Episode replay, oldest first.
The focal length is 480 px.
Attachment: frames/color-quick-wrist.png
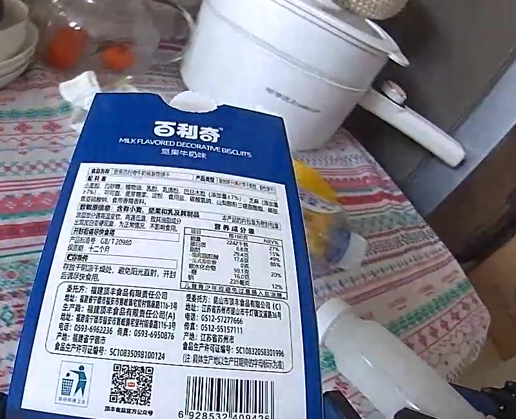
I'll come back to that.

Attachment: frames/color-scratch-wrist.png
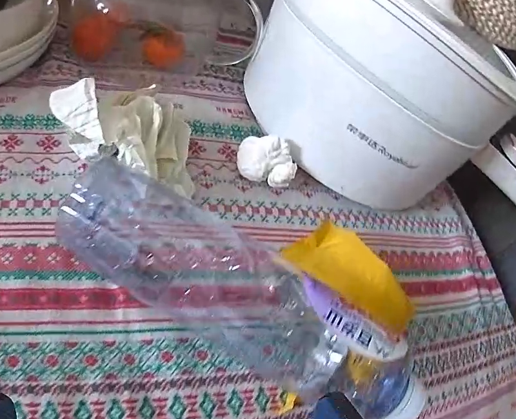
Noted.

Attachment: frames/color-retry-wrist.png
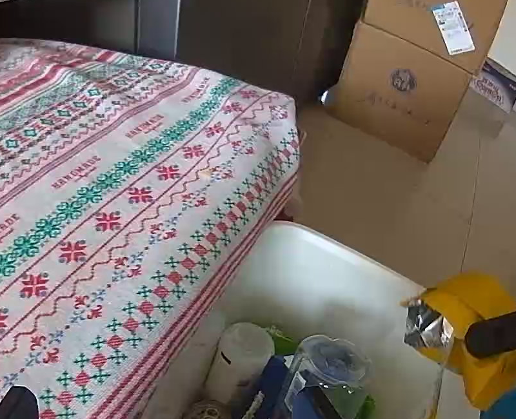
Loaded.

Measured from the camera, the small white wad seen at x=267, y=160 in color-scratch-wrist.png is 311 millimetres away.
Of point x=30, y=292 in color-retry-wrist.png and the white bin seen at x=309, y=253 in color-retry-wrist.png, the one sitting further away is the white bin seen at x=309, y=253 in color-retry-wrist.png.
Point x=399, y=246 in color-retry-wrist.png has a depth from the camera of 802 millimetres.
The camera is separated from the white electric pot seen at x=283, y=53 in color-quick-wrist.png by 388 millimetres.
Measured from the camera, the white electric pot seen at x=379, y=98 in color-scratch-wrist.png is 264 millimetres away.
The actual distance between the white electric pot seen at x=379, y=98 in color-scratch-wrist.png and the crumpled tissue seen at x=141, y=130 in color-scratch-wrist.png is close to 163 millimetres.
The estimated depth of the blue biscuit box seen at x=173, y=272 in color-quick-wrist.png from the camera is 111 millimetres.
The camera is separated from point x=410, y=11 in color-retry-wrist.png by 886 millimetres.
